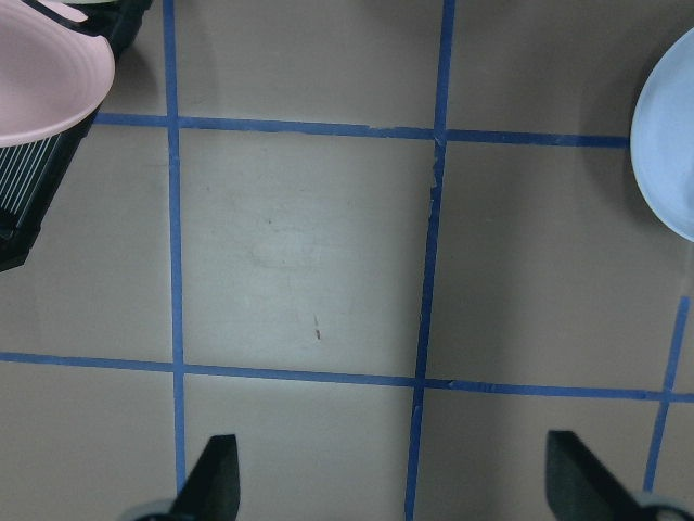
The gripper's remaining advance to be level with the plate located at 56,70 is 26.5cm.
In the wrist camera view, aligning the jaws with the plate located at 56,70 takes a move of 25.1cm to the left and 18.4cm up.
